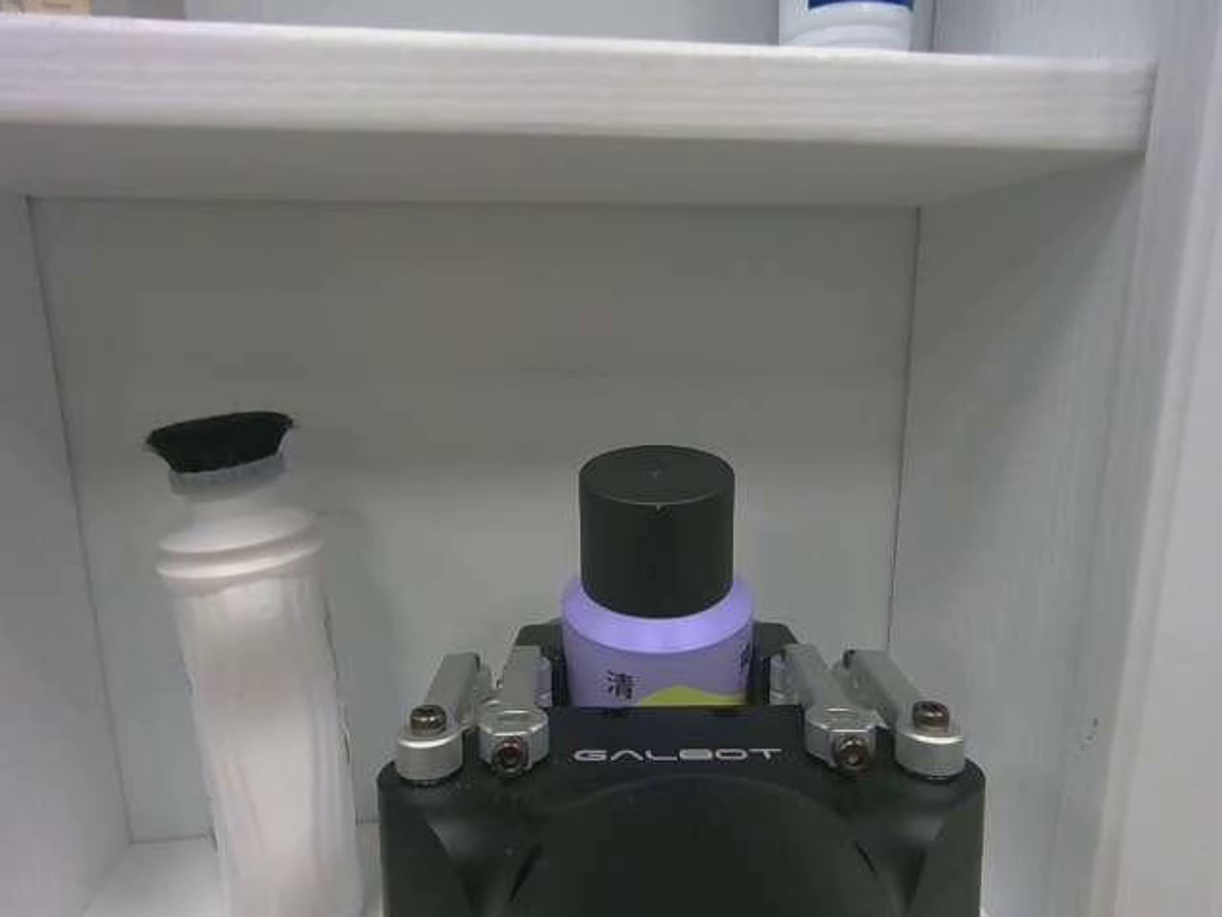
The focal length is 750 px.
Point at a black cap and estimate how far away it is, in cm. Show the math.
Position in the image: (231, 440)
Opposite edges: (218, 417), (225, 468)
Size in pixels = sqrt((225 - 218)^2 + (468 - 417)^2) = 51 px
Real size ≈ 1.2 cm
Distance = focal length * real size / size in pixels = 750 * 1.2 / 51 = 17.6 cm
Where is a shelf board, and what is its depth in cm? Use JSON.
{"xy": [117, 106], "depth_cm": 13.0}
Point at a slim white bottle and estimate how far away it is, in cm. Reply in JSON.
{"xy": [239, 572], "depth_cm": 18.0}
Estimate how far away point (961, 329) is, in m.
0.22
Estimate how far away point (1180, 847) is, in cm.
16.7
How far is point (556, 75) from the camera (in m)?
0.14
